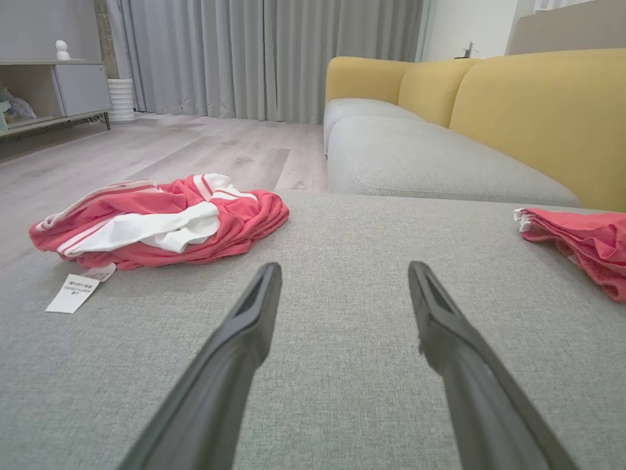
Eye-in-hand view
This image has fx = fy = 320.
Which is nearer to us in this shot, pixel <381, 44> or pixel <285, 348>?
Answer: pixel <285, 348>
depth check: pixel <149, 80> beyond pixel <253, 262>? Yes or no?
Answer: yes
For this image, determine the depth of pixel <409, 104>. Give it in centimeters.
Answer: 234
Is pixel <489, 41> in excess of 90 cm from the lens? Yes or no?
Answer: yes
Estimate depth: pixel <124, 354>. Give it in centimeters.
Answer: 21
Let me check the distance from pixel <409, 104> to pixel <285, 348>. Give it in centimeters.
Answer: 249
